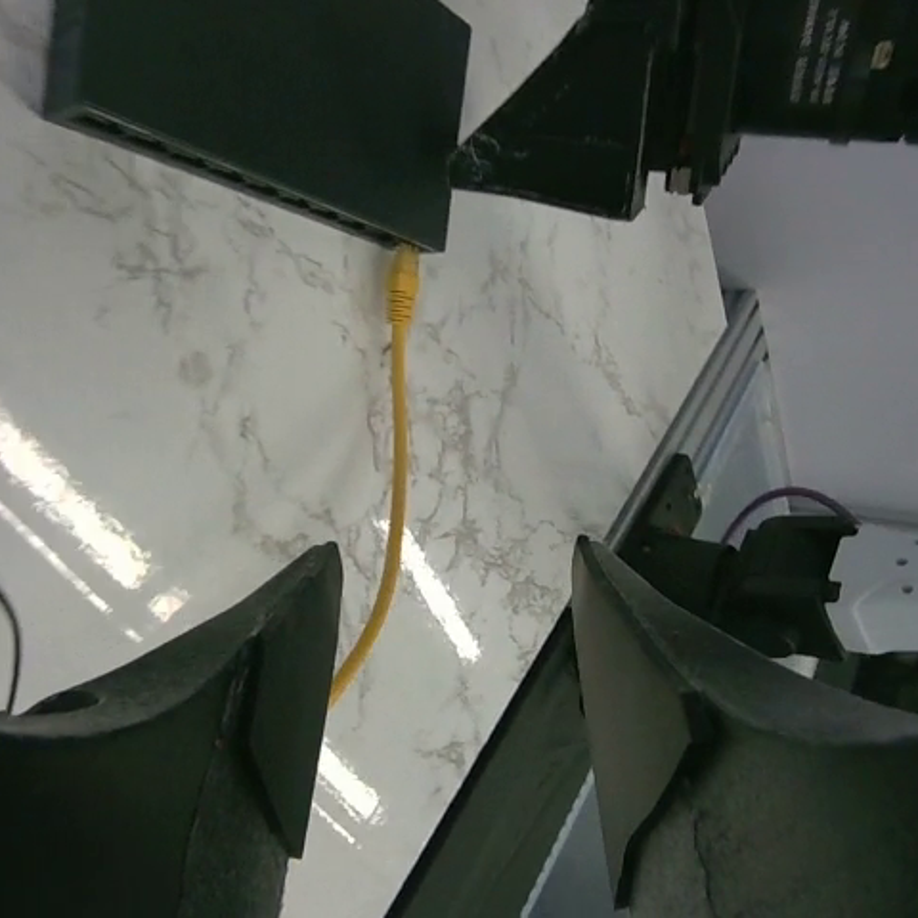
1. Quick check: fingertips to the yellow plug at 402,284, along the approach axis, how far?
18.6 cm.
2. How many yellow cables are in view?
One yellow cable
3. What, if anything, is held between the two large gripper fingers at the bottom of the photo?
Nothing is gripped between the two fingers, which are open.
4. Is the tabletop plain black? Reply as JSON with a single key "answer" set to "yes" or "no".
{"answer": "no"}
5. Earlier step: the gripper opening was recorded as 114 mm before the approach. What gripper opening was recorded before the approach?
The gripper opening was recorded as 114 mm.
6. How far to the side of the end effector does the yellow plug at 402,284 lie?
2.3 cm to the left.
